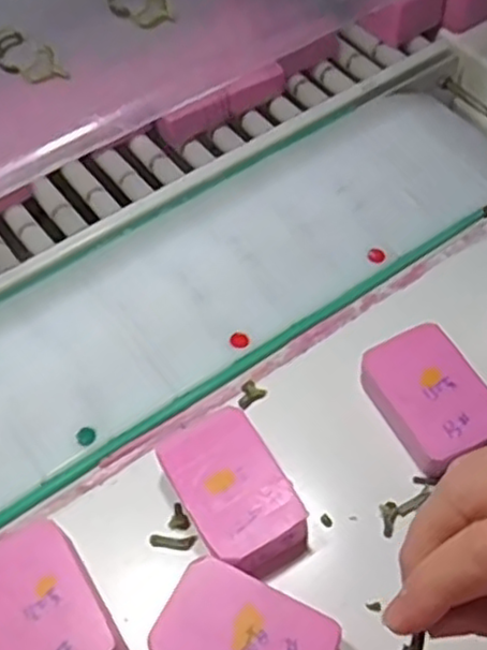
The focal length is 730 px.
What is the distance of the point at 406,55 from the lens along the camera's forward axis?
54.3cm

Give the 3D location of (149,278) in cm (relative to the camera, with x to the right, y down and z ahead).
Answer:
(-5.2, -2.5, 42.5)

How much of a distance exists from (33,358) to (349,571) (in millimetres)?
199

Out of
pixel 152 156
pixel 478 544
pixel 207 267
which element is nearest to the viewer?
pixel 478 544

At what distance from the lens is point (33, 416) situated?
1.240 feet

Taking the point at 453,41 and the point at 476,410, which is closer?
the point at 476,410

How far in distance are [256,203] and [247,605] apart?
0.242 metres

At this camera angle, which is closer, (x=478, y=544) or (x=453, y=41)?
(x=478, y=544)

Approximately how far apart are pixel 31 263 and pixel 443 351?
247 millimetres

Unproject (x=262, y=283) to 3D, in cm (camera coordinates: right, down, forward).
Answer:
(1.1, -2.2, 41.5)

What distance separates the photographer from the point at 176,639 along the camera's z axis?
0.286 m

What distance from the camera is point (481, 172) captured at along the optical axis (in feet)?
1.512

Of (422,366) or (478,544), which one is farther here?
(422,366)

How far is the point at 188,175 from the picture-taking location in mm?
484

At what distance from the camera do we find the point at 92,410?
1.235ft

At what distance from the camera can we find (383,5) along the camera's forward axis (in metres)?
0.515

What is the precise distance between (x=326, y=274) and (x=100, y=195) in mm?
161

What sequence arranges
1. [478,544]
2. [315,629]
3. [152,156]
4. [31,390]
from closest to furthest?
[478,544] < [315,629] < [31,390] < [152,156]

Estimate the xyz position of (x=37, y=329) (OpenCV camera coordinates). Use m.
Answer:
(-0.112, 0.004, 0.410)

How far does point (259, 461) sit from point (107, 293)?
0.144 m

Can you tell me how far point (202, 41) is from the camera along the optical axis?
0.400m

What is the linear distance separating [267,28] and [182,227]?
0.117 metres

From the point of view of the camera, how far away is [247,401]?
1.247ft
